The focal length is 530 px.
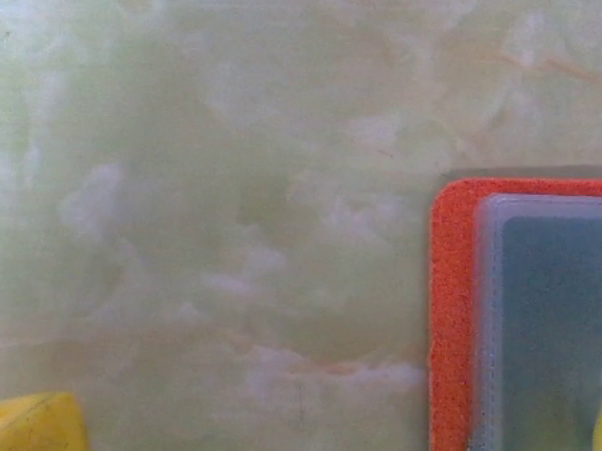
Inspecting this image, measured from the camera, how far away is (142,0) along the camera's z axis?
0.103m

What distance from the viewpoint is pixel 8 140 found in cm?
10.0

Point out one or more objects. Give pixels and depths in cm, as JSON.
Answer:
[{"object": "holder", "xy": [451, 346], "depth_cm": 10.2}]

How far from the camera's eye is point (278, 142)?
10.3 cm

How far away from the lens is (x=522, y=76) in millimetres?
107

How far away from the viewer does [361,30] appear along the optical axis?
106mm

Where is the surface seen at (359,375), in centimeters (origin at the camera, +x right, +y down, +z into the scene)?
(1.1, 2.9, 10.1)

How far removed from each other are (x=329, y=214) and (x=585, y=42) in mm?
67

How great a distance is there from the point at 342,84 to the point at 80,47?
0.051 m

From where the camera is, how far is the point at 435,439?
0.330ft

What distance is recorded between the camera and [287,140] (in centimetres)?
10.3

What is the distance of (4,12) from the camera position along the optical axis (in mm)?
102

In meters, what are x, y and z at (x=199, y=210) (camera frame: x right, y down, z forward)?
(-0.019, -0.003, 0.101)

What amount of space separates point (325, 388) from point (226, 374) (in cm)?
1.9

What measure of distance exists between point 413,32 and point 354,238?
0.044 metres
